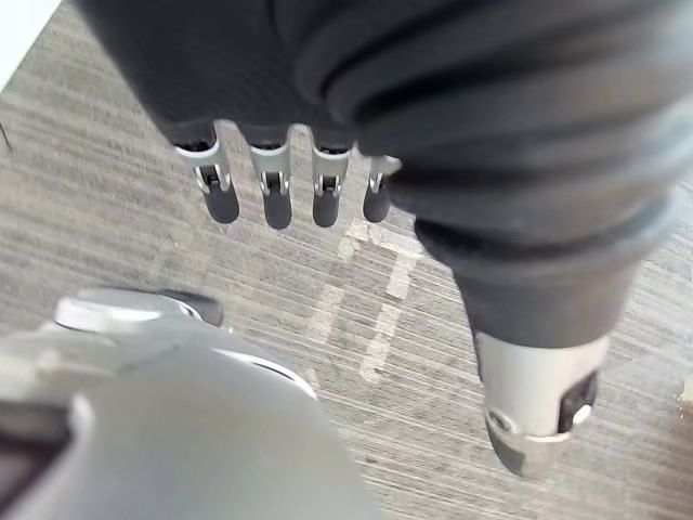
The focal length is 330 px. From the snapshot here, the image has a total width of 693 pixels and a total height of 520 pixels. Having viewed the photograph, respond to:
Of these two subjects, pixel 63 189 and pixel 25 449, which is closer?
pixel 25 449

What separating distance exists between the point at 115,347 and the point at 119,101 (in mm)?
448

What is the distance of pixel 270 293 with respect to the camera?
470mm

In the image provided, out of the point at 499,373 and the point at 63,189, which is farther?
the point at 63,189

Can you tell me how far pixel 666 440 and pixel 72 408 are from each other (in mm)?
909

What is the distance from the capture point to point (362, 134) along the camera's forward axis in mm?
66

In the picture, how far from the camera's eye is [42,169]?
1.379 feet

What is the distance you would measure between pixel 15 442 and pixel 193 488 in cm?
5.2

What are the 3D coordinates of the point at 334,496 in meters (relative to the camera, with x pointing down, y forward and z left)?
(0.131, 0.190, 0.012)

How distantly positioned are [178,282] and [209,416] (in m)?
0.360

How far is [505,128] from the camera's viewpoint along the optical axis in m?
0.044

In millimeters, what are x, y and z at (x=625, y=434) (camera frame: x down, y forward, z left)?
(302, 597, -493)

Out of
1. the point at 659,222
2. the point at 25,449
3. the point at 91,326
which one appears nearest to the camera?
the point at 659,222

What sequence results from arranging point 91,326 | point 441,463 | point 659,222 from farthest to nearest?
point 441,463
point 91,326
point 659,222

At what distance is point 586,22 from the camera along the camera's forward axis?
39 mm

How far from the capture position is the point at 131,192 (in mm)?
441

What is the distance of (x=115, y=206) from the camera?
43.6cm

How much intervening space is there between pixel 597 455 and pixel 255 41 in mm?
774

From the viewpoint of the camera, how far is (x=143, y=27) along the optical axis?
0.203ft

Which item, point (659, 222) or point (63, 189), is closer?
point (659, 222)

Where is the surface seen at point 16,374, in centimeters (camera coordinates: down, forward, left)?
(3.8, 11.7, 12.2)

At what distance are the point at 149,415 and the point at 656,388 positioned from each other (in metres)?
0.841

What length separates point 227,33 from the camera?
0.212 ft
